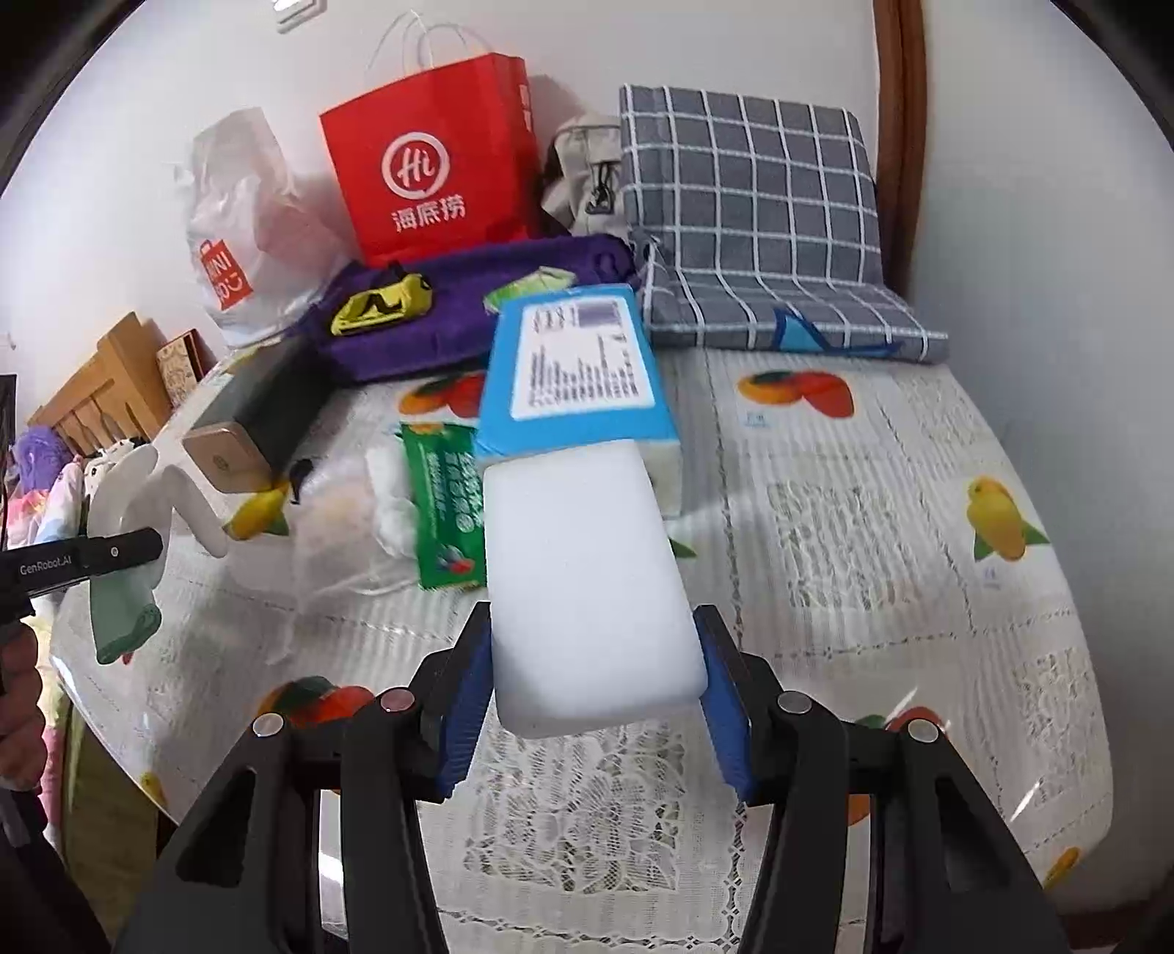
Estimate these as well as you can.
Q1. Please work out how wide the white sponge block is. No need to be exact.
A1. Around 5 centimeters.

